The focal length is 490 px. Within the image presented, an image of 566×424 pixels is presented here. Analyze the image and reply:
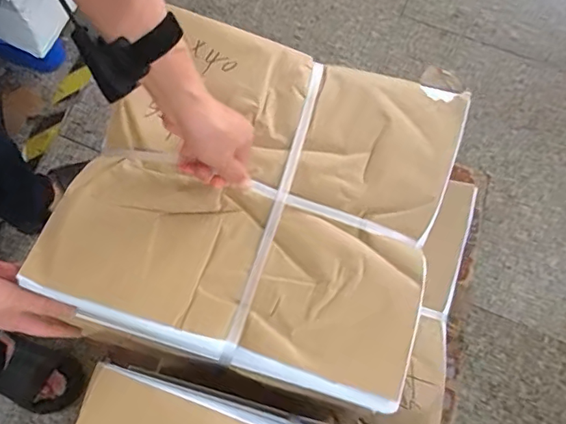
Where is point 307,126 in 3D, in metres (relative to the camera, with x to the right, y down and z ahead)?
(0.028, -0.100, 0.577)

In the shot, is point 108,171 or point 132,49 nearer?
point 132,49

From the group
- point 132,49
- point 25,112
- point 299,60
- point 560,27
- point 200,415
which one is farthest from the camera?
point 560,27

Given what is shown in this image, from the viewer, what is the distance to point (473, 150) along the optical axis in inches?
44.76

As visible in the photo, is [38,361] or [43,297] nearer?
[43,297]

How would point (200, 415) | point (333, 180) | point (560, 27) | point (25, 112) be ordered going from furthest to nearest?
point (560, 27) → point (25, 112) → point (333, 180) → point (200, 415)

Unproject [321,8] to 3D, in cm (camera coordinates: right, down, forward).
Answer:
(9.5, -50.8, 123.4)

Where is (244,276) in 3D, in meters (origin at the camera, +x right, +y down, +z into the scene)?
(-0.042, 0.069, 0.509)

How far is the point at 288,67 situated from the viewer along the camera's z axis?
1.986 ft

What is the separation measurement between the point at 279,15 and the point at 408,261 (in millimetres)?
896

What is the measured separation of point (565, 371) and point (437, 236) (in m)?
0.50

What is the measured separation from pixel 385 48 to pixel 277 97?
725 millimetres

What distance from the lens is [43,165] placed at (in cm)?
107.7

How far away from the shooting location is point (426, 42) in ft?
3.99

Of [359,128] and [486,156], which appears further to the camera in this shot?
[486,156]

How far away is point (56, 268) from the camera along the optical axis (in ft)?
1.56

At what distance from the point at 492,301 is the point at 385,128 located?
2.025ft

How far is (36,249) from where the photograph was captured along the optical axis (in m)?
0.48

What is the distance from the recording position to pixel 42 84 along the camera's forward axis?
44.74 inches

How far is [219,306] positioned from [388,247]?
19.6 centimetres

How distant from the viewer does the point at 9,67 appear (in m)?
1.12

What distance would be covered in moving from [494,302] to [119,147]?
2.714ft

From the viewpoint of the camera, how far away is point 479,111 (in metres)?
1.17
